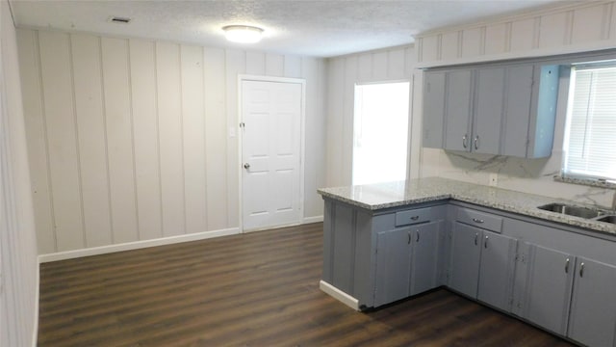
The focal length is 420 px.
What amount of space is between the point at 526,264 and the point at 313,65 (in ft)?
12.9

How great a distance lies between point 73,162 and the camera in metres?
4.46

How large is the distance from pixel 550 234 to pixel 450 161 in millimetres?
1419

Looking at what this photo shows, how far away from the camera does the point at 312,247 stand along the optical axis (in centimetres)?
504

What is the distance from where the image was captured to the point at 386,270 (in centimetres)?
337

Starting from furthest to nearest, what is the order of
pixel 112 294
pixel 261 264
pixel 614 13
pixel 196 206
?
pixel 196 206, pixel 261 264, pixel 112 294, pixel 614 13

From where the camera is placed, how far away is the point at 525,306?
10.3ft

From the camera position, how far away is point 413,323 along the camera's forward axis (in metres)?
3.21

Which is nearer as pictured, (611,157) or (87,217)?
(611,157)

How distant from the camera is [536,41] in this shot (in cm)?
334

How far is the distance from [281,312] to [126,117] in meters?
2.86

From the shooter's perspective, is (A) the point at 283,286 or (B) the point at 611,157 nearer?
(B) the point at 611,157

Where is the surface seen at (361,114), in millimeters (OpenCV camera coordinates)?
(728, -807, 5699)

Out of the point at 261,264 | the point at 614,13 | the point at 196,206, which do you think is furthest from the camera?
the point at 196,206

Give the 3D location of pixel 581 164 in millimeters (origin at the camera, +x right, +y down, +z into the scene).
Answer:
(2197, -73, 3355)

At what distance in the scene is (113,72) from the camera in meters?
4.57

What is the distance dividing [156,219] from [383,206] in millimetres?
3015

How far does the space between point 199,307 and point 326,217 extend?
1298mm

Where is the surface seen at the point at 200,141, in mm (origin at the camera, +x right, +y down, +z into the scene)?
(-1329, -399, 5180)

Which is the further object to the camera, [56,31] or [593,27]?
[56,31]

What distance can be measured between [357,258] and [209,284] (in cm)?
145

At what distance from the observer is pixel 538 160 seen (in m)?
3.54

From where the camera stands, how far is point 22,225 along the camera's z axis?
2584mm
